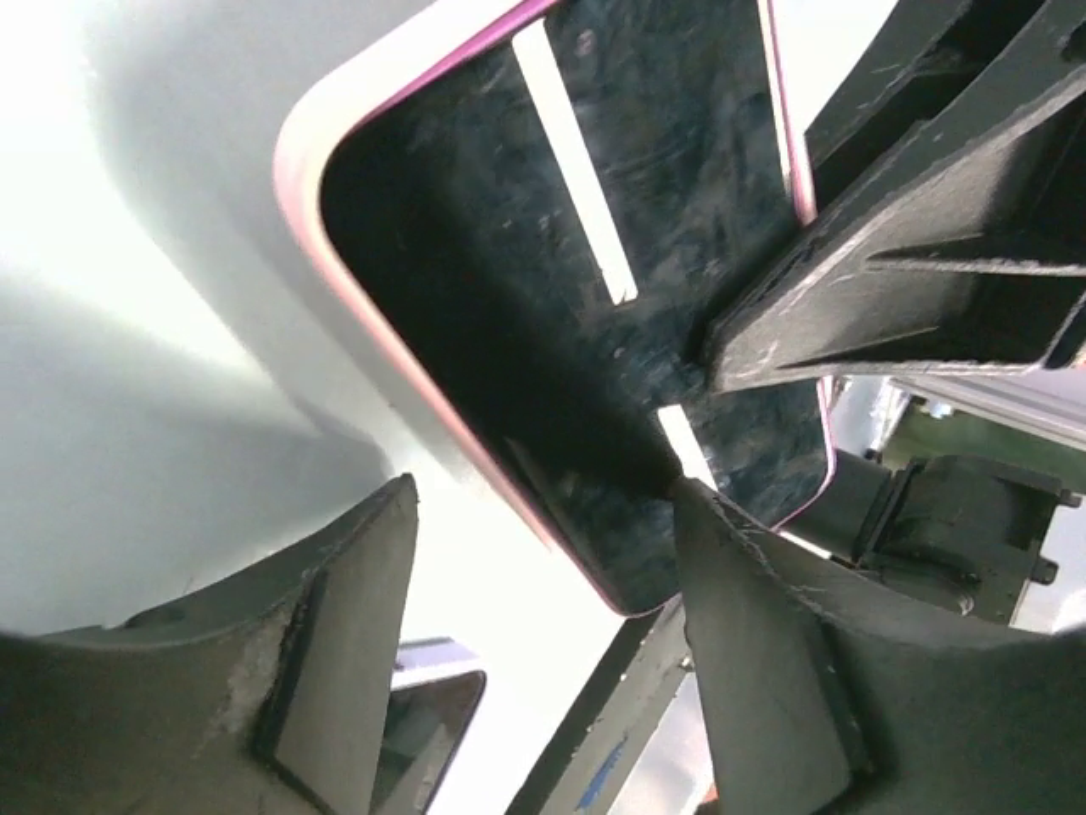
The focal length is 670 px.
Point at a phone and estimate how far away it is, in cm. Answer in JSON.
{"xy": [548, 211], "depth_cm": 10.0}
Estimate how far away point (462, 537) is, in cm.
18.1
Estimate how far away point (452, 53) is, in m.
0.083
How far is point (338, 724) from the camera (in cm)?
9.7
